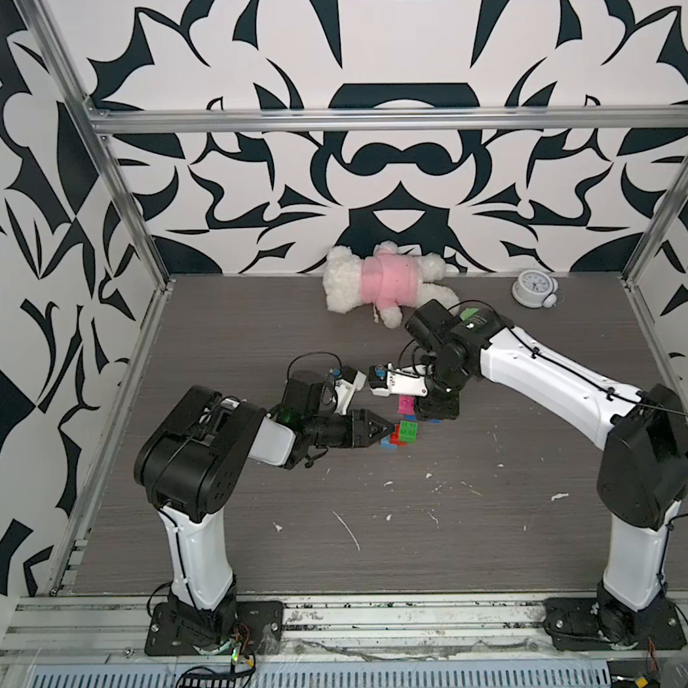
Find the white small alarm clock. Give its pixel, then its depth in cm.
(536, 289), 116.0 cm
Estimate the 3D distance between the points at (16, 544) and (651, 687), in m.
0.980
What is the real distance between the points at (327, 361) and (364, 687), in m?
0.473
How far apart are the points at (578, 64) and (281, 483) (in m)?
0.922
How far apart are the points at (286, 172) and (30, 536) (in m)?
0.807
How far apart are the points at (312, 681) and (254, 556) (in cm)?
20.4
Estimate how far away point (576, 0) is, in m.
0.813
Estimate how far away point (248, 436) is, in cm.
54.9
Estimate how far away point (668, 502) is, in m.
0.516
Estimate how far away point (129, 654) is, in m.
0.735
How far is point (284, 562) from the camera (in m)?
0.832
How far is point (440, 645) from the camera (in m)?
0.745
